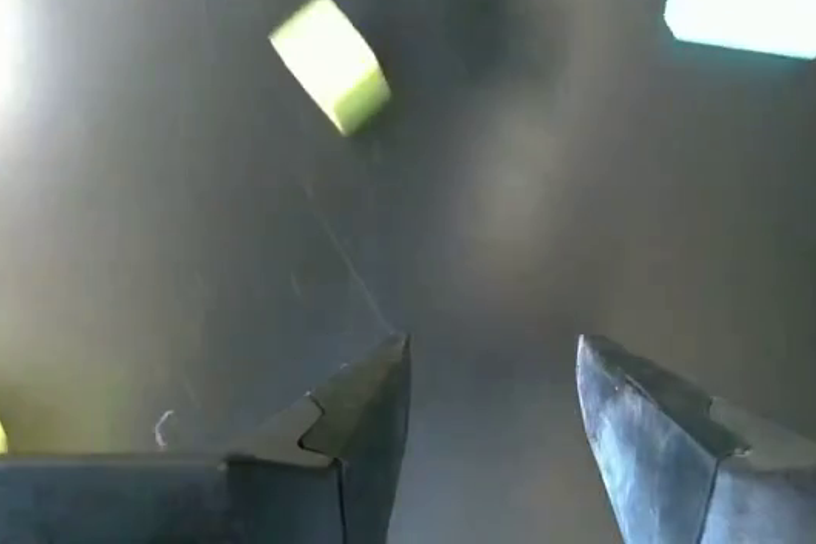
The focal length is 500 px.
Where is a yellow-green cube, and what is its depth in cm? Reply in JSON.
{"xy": [331, 62], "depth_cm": 19.8}
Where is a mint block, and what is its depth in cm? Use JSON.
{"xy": [753, 20], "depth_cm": 21.1}
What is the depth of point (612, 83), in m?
0.223
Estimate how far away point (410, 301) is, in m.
0.220
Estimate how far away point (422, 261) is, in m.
0.221
